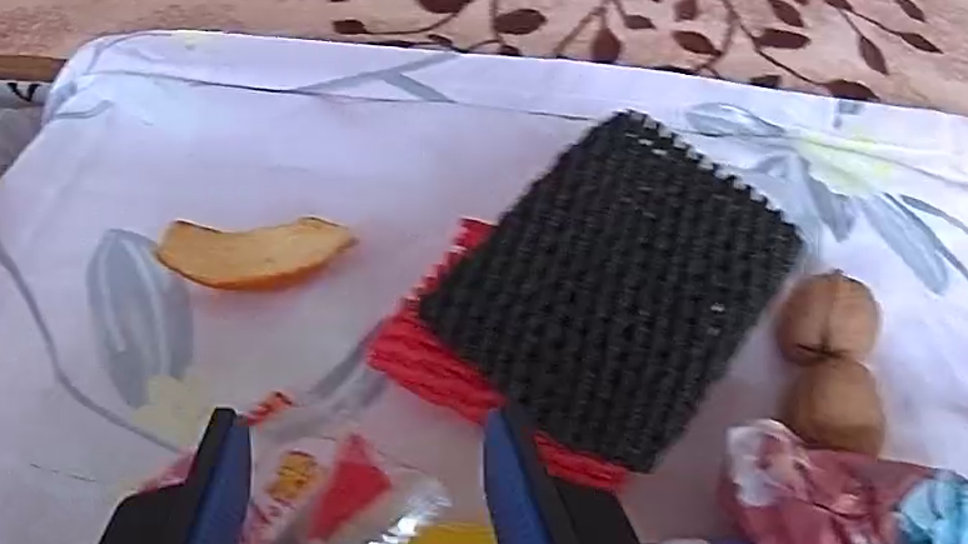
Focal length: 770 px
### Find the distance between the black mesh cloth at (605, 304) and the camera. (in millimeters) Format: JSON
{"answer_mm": 204}

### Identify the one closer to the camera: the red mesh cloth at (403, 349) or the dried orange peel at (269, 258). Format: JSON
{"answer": "red mesh cloth"}

